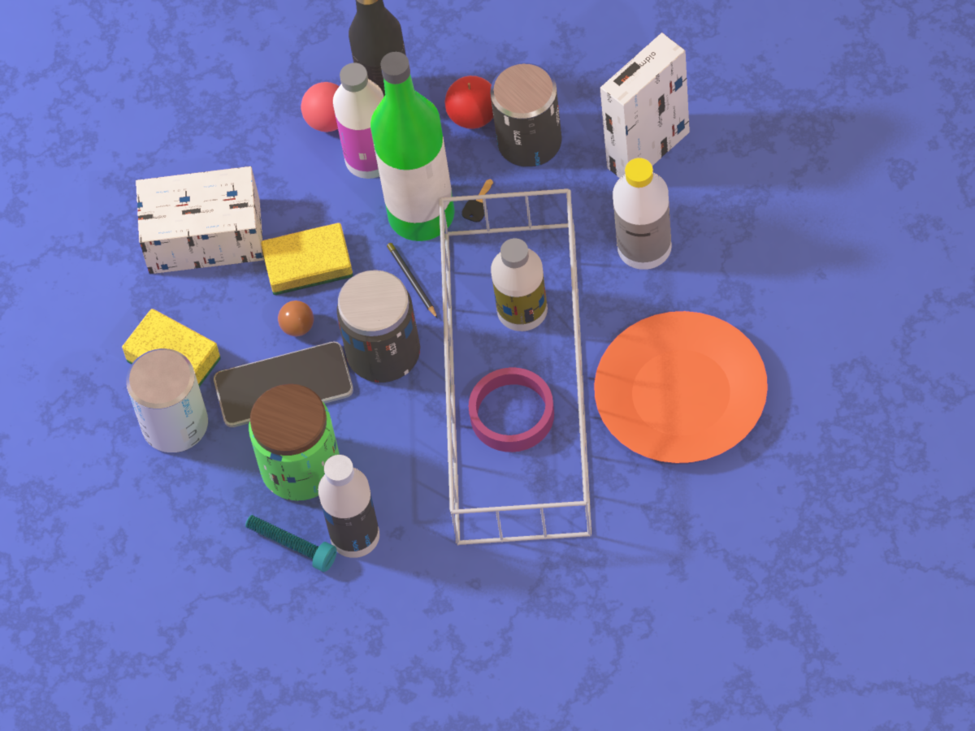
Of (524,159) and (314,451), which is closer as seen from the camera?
(314,451)

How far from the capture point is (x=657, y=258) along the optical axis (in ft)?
13.065

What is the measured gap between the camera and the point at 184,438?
3.901 m

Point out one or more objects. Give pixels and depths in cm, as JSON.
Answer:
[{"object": "can", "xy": [526, 114], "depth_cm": 397.8}, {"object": "key", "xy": [476, 205], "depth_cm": 404.9}]

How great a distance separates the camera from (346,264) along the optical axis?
399.8 centimetres

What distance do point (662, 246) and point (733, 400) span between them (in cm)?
19.8

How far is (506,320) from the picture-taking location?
3.958m

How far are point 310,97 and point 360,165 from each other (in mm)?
99

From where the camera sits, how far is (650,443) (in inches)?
152.53

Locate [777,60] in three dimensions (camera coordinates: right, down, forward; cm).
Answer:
(33.4, -35.0, 411.7)

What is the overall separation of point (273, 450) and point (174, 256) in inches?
13.01

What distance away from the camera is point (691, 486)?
3859 millimetres

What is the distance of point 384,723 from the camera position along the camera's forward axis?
12.306 feet

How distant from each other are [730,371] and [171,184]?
0.661 metres

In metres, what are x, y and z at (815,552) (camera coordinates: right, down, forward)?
(0.348, 0.199, 3.809)

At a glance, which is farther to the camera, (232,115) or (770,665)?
(232,115)

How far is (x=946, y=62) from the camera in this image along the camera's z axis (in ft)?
13.445
